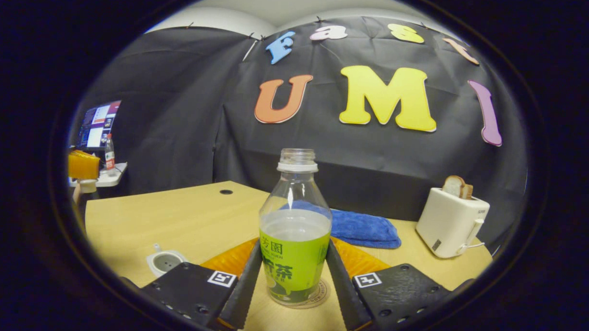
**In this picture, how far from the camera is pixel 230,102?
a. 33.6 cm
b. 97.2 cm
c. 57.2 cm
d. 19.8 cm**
b

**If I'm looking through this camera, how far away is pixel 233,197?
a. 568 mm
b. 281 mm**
a

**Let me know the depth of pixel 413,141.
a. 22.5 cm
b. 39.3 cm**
b

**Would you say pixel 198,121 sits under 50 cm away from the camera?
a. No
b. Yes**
a

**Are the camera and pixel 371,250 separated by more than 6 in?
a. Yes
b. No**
a

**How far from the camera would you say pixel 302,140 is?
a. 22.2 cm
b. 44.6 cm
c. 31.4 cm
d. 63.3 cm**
d

